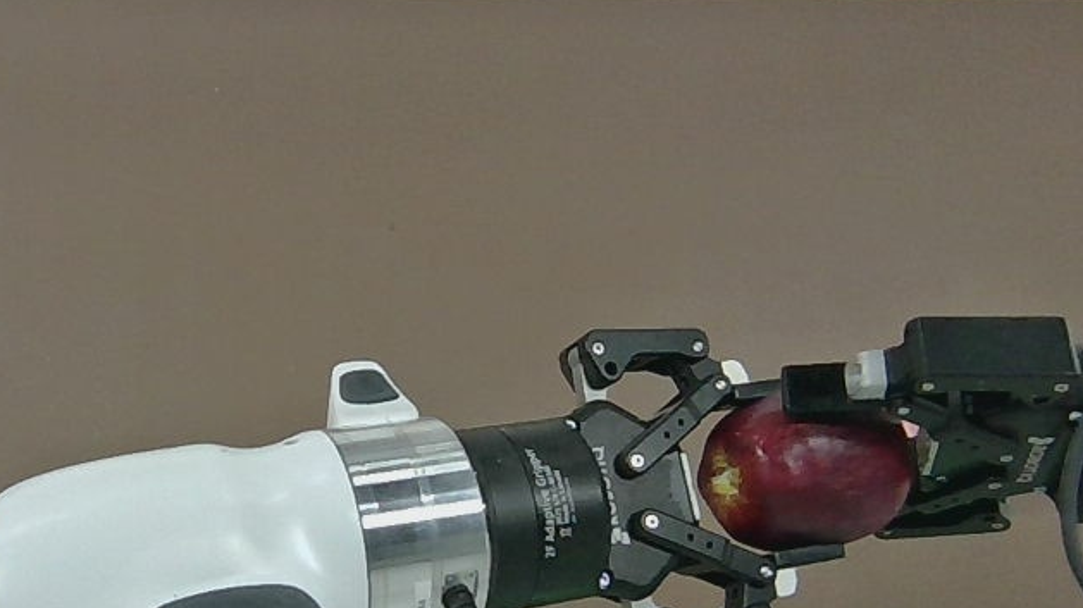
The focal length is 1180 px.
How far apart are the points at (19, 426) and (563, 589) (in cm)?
55.0
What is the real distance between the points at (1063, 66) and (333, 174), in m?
0.582
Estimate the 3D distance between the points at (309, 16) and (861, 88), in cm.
43.8
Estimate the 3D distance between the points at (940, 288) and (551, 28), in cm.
36.0
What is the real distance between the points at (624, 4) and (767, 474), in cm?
57.3
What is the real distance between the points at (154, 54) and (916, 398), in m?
0.672
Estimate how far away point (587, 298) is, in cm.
89.6
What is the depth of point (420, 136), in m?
0.917
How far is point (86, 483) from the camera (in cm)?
40.9
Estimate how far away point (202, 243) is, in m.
0.899
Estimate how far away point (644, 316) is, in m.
0.897
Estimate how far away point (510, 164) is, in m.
0.912
